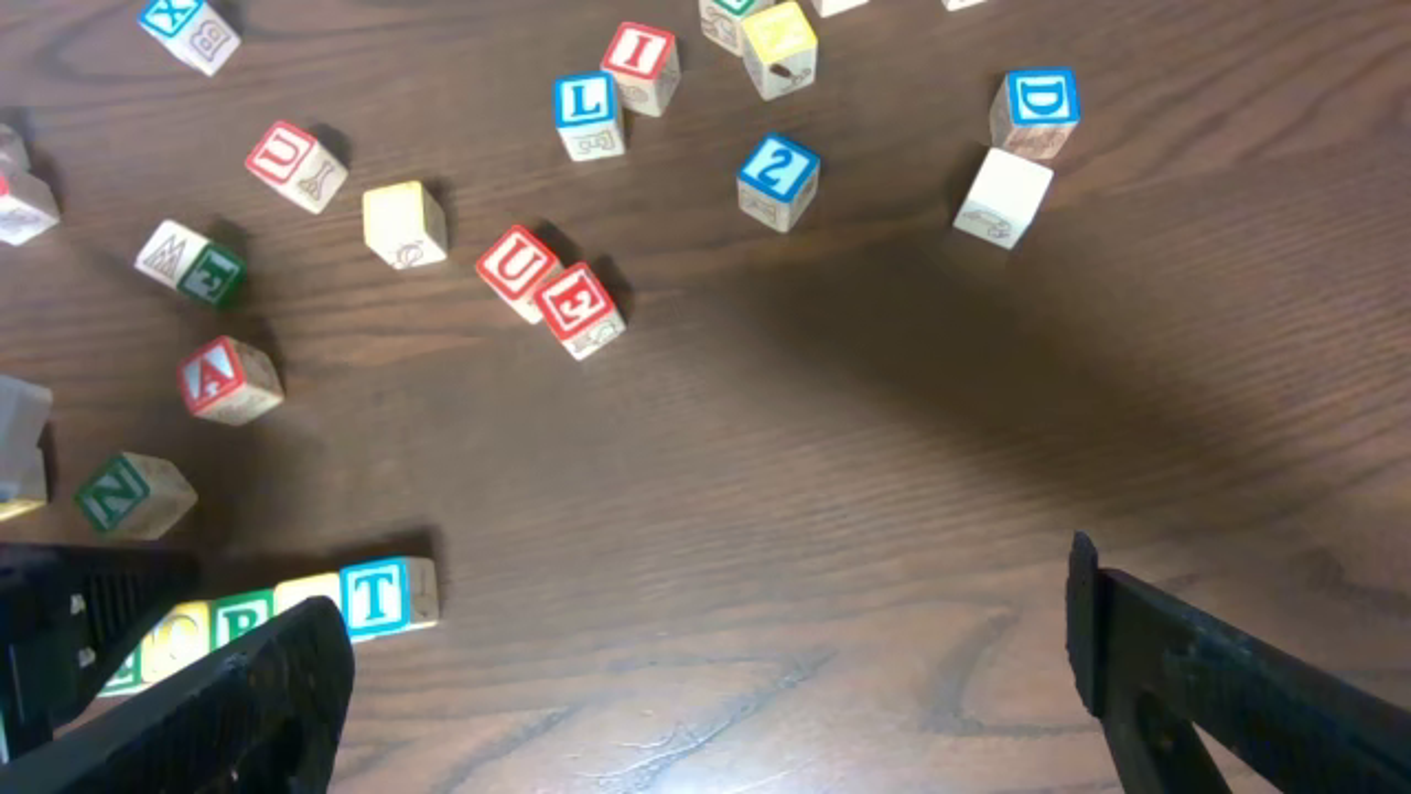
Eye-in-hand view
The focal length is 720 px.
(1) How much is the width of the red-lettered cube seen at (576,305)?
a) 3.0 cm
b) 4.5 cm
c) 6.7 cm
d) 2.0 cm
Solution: a
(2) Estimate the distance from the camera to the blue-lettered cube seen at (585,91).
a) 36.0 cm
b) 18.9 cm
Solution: a
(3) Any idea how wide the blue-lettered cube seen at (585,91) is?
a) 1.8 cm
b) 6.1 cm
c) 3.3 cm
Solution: c
